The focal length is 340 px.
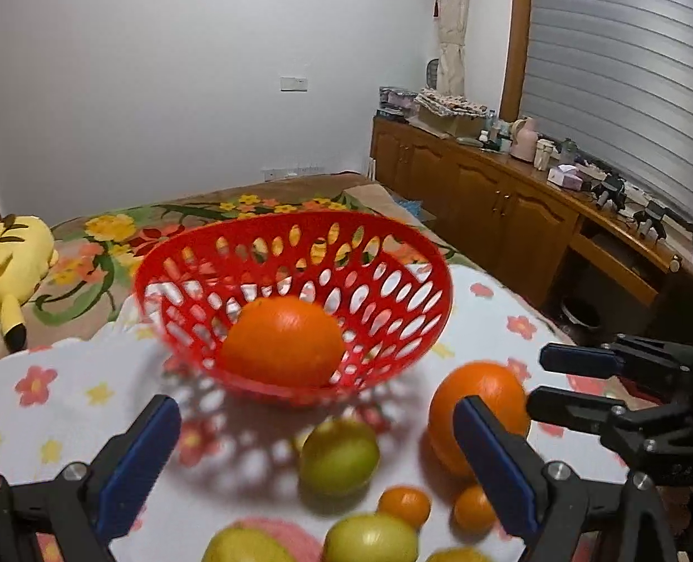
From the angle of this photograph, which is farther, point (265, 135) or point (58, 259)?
point (265, 135)

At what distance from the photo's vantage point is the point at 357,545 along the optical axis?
0.467 feet

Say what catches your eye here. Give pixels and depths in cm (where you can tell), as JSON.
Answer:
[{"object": "wooden sideboard", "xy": [517, 205], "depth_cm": 140.1}, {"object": "yellow plush toy", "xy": [5, 267]}, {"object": "large orange", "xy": [283, 342], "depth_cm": 23.1}, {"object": "red perforated basket", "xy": [381, 244], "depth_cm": 34.9}]

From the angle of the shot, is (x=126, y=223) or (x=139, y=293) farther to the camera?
(x=126, y=223)

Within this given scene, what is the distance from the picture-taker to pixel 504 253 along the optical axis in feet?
5.032

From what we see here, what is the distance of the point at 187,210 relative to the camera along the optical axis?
117.9 centimetres

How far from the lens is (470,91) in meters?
1.896

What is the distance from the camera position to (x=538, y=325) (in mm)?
402

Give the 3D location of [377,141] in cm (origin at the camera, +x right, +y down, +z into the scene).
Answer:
(22.9, -97.3, 224.1)

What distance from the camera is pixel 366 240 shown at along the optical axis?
1.175 ft

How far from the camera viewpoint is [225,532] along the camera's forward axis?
0.458ft

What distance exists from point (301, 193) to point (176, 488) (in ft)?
4.285

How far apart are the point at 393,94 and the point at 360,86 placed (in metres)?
0.233

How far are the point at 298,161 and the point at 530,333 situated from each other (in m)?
2.056

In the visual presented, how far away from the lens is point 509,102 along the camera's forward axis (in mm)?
1666

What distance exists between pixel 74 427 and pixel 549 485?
32.1cm

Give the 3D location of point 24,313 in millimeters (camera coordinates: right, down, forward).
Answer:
(-785, 65, 556)

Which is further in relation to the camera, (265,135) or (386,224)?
(265,135)
